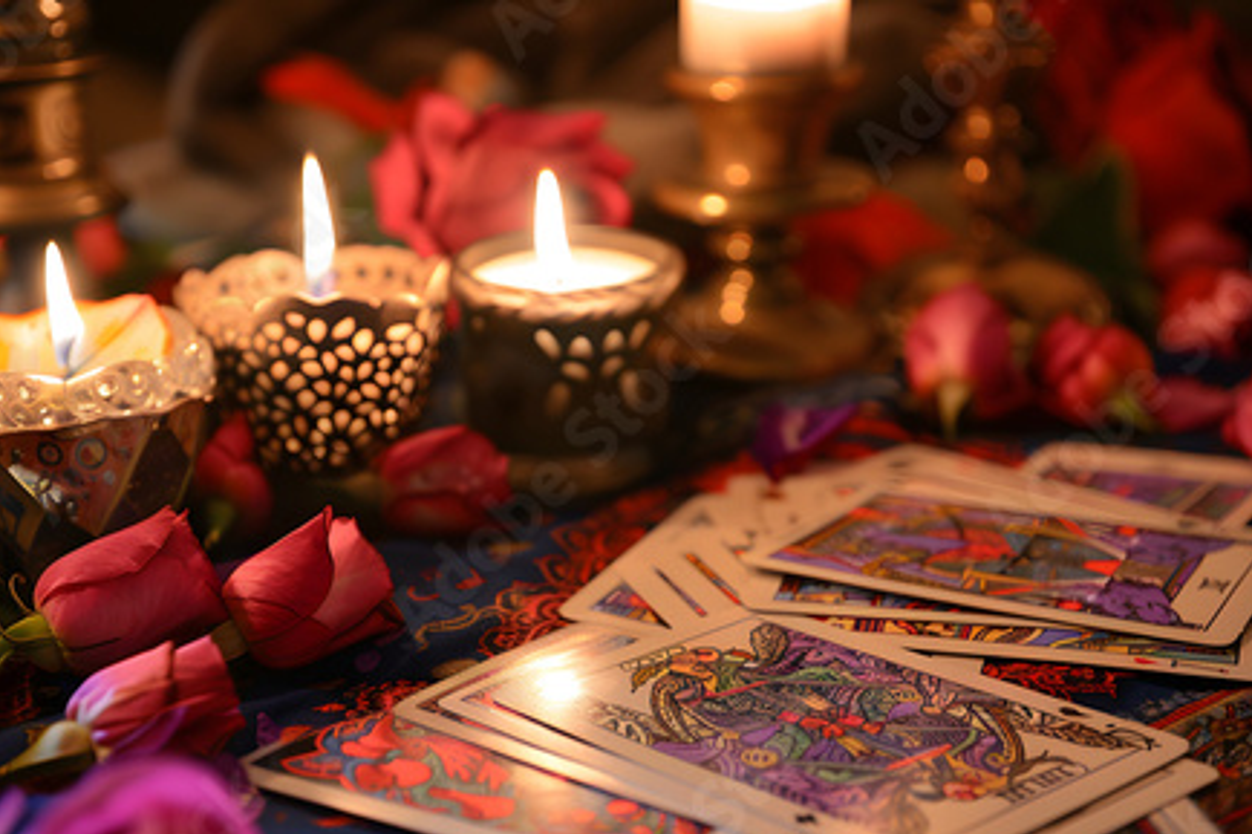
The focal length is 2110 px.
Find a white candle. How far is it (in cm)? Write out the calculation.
Location: (561, 255)
Edge pixels: (483, 264), (653, 269)
Apparent size = √((653 − 483)² + (269 − 264)²) = 170 px
Physical size ≈ 4.1 cm
Depth = focal length × physical size / apparent size = 2110 × 4.1 / 170 = 50.9 cm
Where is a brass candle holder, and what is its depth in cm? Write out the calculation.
Location: (757, 226)
Edge pixels: (763, 76), (763, 379)
Apparent size = 379 − 76 = 303 px
Physical size ≈ 8.1 cm
Depth = focal length × physical size / apparent size = 2110 × 8.1 / 303 = 56.4 cm
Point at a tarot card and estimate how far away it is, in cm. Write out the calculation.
Location: (843, 740)
Edge pixels: (497, 688), (1184, 751)
Apparent size = √((1184 − 497)² + (751 − 688)²) = 690 px
Physical size ≈ 13.0 cm
Depth = focal length × physical size / apparent size = 2110 × 13.0 / 690 = 39.8 cm
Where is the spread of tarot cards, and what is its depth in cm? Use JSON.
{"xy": [846, 679], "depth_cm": 41.9}
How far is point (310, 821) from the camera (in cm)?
38.2
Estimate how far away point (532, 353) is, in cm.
47.9
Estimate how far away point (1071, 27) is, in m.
0.617
